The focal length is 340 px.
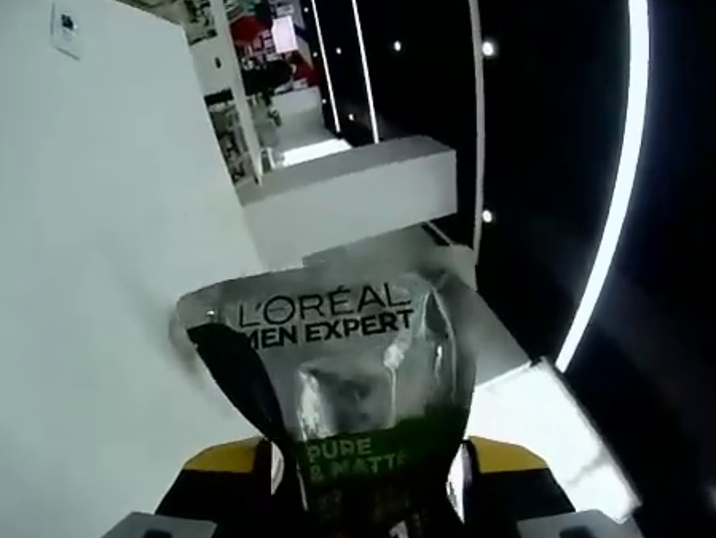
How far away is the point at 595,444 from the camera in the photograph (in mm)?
2007

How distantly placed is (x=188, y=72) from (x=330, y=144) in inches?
182.71

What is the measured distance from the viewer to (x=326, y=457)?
0.078 m

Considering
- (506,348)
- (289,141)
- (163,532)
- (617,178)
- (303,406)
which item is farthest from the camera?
(289,141)

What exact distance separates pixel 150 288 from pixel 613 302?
8.849ft

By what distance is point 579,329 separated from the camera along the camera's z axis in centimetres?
198.3

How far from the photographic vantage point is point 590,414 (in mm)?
2200

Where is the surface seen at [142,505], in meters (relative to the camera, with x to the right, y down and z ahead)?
(-0.171, 0.181, 0.175)

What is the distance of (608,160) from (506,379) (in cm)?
199.5

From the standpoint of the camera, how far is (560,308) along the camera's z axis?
2558mm

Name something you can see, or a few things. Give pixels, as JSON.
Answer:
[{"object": "white table", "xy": [29, 297]}]

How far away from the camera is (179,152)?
1.879ft

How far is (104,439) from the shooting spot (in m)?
0.173

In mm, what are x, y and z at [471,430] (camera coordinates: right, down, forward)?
(911, 1285, 2383)

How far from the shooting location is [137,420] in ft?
0.748

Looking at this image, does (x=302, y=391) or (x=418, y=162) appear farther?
(x=418, y=162)

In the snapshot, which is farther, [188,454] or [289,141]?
[289,141]

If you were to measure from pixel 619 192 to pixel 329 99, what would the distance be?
4942mm
